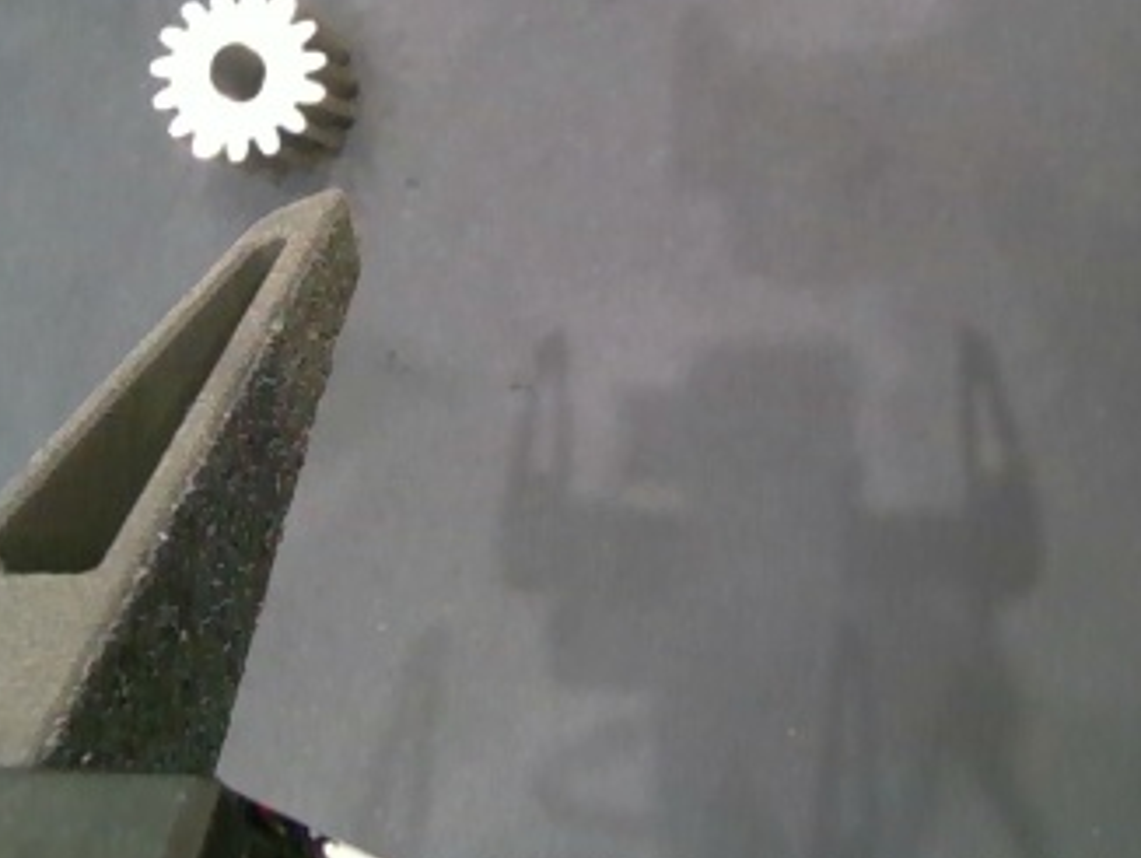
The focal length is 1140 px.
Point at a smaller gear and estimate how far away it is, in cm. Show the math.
Pixel: (257, 85)
Edge pixels: (166, 83), (340, 59)
Apparent size = √((340 − 166)² + (83 − 59)²) = 176 px
Actual size ≈ 4.1 cm
Distance from the camera = focal length × actual size ÷ apparent size = 1140 × 4.1 ÷ 176 = 26.6 cm
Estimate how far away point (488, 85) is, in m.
0.291
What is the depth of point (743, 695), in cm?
28.1
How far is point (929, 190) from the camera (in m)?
0.284
